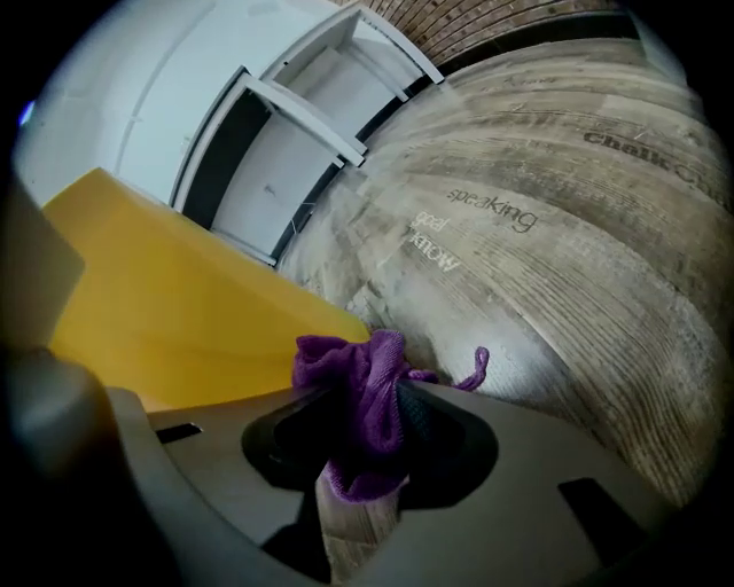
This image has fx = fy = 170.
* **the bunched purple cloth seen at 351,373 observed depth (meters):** 0.104
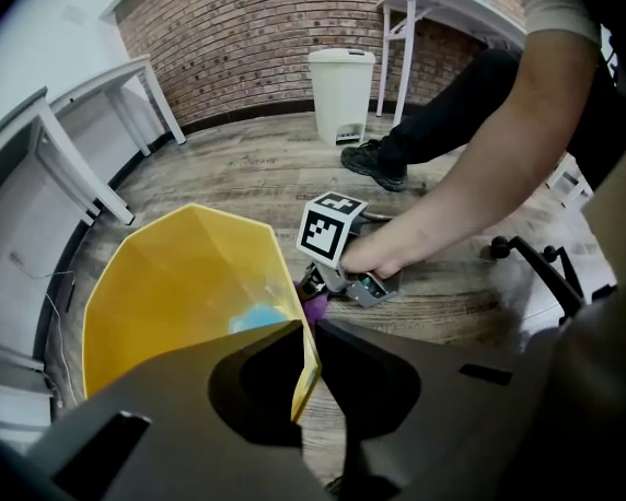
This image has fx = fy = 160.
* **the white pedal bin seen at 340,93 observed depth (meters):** 0.487
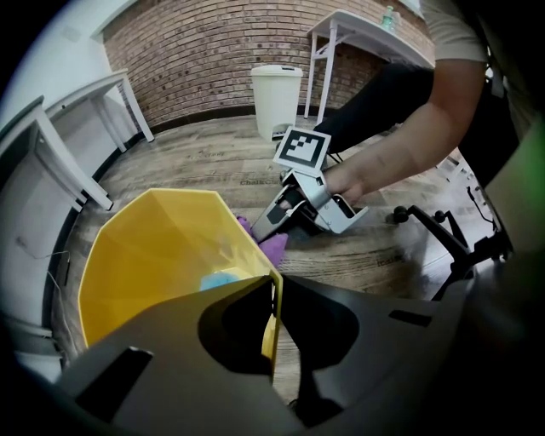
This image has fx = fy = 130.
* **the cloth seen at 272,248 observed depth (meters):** 0.193
